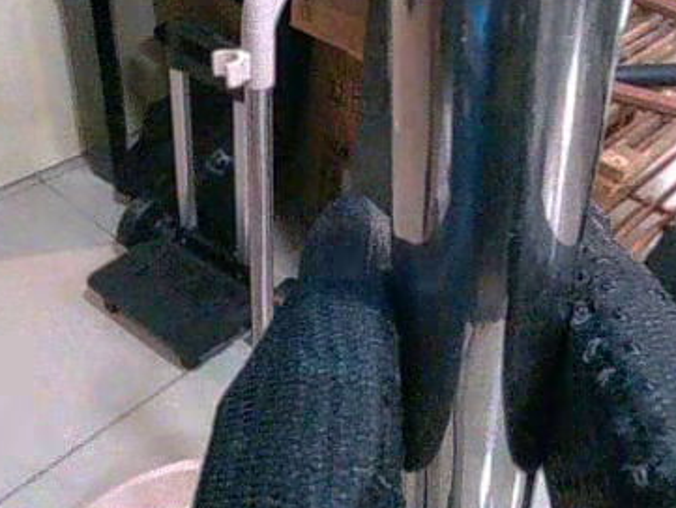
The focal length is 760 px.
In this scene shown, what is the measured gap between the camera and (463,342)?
0.073 meters

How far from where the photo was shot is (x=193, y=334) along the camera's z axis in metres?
1.076

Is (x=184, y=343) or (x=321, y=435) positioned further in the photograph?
(x=184, y=343)

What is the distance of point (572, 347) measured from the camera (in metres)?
0.075

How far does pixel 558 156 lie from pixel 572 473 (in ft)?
0.105

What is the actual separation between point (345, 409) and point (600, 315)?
2.8 centimetres

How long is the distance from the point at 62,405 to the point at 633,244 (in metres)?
0.765

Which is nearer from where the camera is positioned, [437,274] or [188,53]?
[437,274]

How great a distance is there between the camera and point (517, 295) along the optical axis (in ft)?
0.228

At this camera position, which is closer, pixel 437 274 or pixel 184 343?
pixel 437 274

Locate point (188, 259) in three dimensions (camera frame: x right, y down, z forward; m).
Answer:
(-0.227, 0.006, 1.170)

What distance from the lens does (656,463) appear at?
0.059 meters

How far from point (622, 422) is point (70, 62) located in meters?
1.403

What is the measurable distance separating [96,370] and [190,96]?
0.396 metres

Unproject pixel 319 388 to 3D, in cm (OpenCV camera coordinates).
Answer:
(-0.2, 1.1, 6.5)

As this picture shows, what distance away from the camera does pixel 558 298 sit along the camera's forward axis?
0.237 ft

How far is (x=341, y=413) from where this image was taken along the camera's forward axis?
2.48 inches

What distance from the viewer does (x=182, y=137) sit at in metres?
1.074

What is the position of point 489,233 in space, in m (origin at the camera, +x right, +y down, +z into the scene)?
(0.014, -0.002, 0.067)

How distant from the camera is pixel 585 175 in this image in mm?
68
